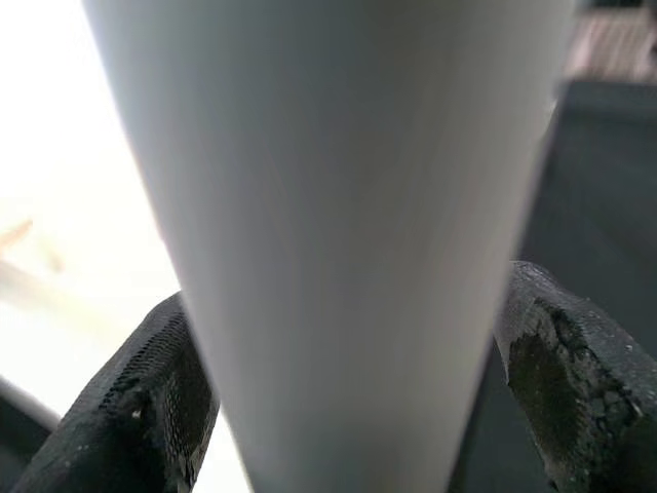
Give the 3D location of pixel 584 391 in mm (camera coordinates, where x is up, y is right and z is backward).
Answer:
(-23, 40, -63)

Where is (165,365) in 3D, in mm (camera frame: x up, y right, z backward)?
(-19, -25, -65)

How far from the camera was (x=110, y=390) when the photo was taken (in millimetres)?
62

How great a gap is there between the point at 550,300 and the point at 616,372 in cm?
1.6

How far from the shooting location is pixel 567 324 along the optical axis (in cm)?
6.8

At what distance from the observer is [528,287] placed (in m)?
0.08

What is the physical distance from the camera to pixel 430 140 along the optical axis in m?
0.05

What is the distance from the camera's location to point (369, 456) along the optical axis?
6.5 centimetres

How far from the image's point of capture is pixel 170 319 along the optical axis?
7.2 cm

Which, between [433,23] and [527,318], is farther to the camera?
[527,318]

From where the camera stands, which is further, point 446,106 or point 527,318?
point 527,318

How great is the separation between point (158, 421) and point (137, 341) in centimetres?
1.4

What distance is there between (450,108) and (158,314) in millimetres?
59

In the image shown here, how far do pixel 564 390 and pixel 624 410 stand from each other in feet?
0.03

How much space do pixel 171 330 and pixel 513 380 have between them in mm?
65

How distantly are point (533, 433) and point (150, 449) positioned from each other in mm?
67

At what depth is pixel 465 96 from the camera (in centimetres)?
5.3

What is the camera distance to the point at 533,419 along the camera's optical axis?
0.07m

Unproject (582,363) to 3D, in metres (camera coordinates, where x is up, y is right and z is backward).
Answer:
(-0.019, 0.040, -0.064)

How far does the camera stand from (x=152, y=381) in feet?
0.21
